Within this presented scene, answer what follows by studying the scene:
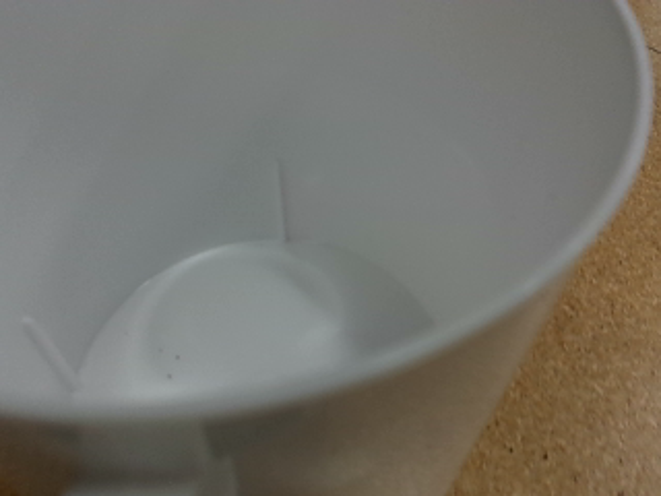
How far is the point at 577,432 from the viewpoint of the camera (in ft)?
0.650

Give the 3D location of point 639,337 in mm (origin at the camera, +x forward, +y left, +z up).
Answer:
(222, -104, -31)

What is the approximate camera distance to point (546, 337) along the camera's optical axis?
220mm

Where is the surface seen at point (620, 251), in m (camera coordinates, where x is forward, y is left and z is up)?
(0.247, -0.108, -0.001)

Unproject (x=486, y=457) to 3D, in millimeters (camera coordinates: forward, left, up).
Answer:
(192, -44, -63)

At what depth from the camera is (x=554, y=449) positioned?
0.195m

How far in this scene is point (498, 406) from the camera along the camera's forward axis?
20.3cm

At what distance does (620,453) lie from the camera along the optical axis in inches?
7.64

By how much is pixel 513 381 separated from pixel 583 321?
3.8cm

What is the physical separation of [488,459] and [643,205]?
0.444 feet

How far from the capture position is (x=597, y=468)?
19.1cm

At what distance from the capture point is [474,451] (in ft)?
0.635

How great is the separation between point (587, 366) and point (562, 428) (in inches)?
1.02

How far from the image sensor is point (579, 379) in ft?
0.690

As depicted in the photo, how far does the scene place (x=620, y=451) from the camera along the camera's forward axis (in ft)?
0.637
